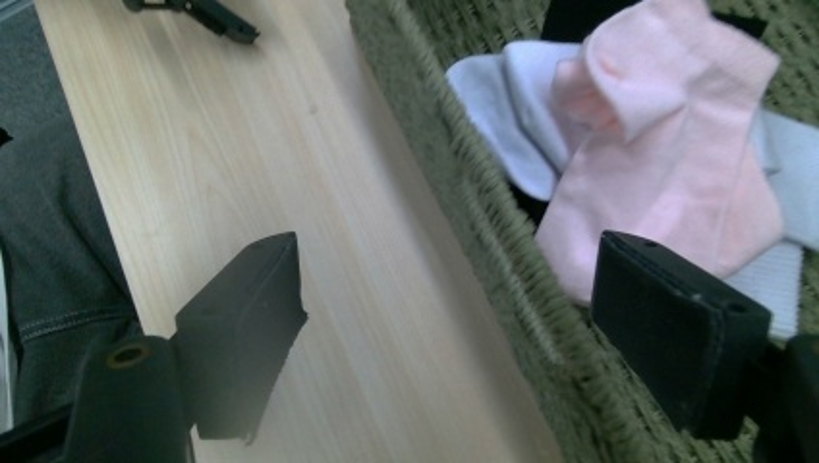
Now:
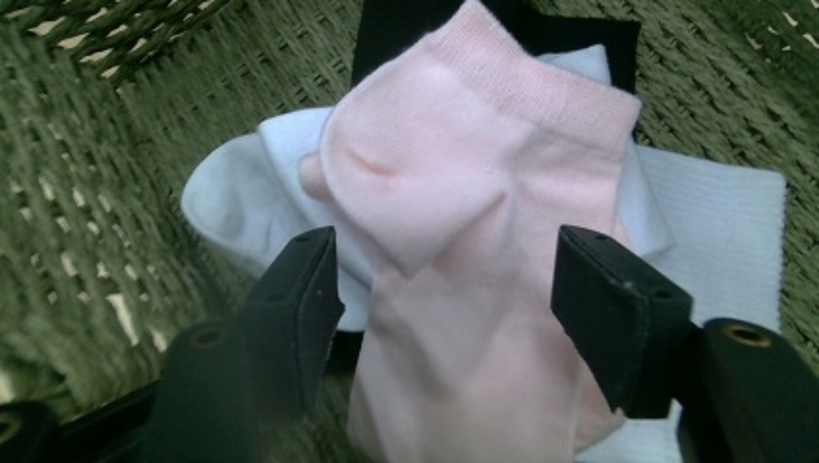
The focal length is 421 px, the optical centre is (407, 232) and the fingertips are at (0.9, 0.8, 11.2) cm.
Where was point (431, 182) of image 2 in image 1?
[642, 88]
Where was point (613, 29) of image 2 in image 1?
[749, 24]
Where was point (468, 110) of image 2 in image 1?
[669, 48]
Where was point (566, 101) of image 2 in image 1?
[733, 52]
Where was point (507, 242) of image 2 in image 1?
[677, 139]
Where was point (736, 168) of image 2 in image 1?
out of view
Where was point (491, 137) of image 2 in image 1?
[680, 68]
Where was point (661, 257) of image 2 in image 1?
[770, 176]
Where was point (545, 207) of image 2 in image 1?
[703, 122]
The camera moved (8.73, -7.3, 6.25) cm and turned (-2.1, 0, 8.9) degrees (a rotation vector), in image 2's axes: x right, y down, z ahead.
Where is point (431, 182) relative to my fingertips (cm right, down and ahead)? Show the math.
Same point in image 1: (642, 88)
Lens distortion: small
Without the rotation = (642, 88) rotated by (2.1, 0, -8.9) degrees = (619, 35)
Disparity in x = 619 - 431 = 188 px
Pixels from centre = 619 - 407 = 212 px
Depth = (focal length · move right - pixels from centre · move ahead) / disparity = (421 · 8.73 - 212 · 6.25) / 188 = (3675.33 - 1325) / 188 = 2350.33 / 188 = 12.5 cm
Right of the camera = (x - centre x) · depth / focal length = (431 - 407) · 12.5 / 421 = 0.7 cm
Down from the camera = (y - centre y) · depth / focal length = (182 - 232) · 12.5 / 421 = -1.5 cm
Offset = (right, down, depth) - fingertips = (0.7, -1.5, 12.5) - (0.9, 0.8, 11.2) = (-0.2, -2.3, 1.3) cm
Between the fingers? no
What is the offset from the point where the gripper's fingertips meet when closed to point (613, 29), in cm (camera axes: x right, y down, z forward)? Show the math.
Same point in image 1: (749, 24)
Lens distortion: small
Without the rotation = (749, 24) rotated by (2.1, 0, -8.9) degrees = (718, -47)
Disparity in x = 718 - 613 = 105 px
Pixels from centre = 718 - 407 = 311 px
Depth = (focal length · move right - pixels from centre · move ahead) / disparity = (421 · 8.73 - 311 · 6.25) / 105 = (3675.33 - 1943.75) / 105 = 1731.58 / 105 = 16.5 cm
Right of the camera = (x - centre x) · depth / focal length = (613 - 407) · 16.5 / 421 = 8.1 cm
Down from the camera = (y - centre y) · depth / focal length = (29 - 232) · 16.5 / 421 = -8.0 cm
Offset = (right, down, depth) - fingertips = (8.1, -8.0, 16.5) - (0.9, 0.8, 11.2) = (7.2, -8.8, 5.3) cm
Between the fingers? no
